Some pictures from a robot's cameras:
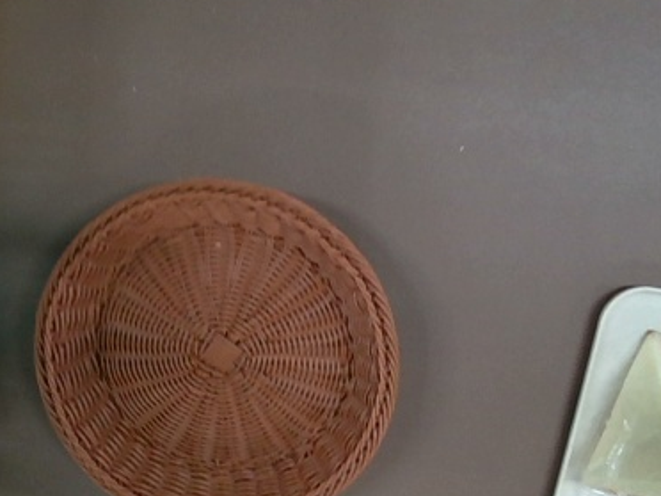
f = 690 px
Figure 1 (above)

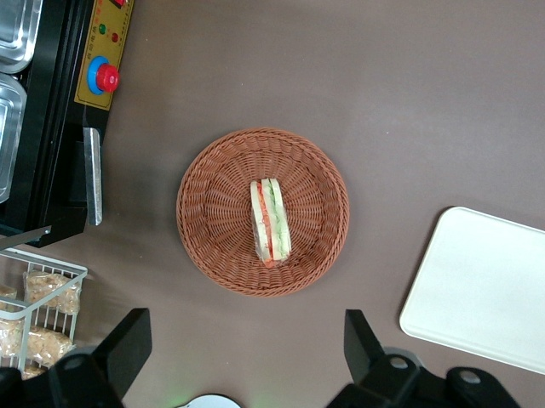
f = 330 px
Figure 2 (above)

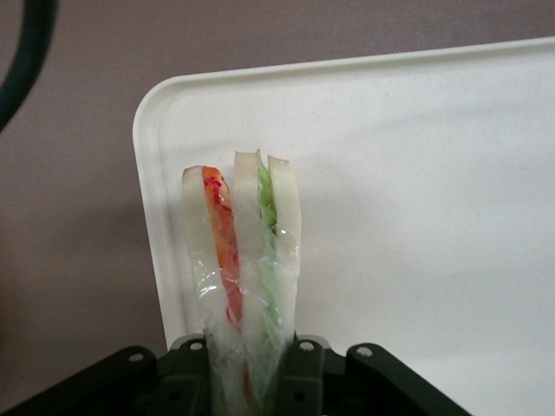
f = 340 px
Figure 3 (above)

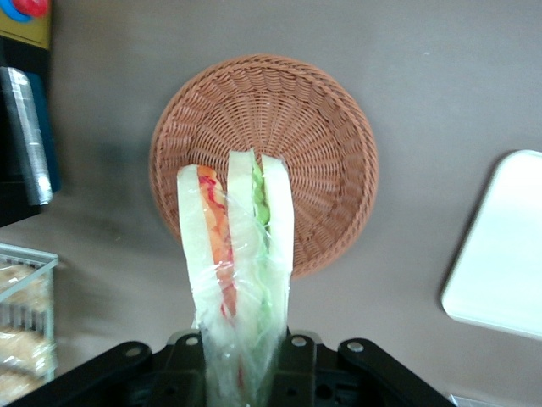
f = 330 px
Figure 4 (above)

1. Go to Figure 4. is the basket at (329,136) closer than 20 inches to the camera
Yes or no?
yes
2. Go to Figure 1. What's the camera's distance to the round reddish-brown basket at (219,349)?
22.9 inches
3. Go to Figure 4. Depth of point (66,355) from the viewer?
23.6 inches
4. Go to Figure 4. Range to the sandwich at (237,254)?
5.2 inches
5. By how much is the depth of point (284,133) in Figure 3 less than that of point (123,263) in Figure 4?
13.1 inches
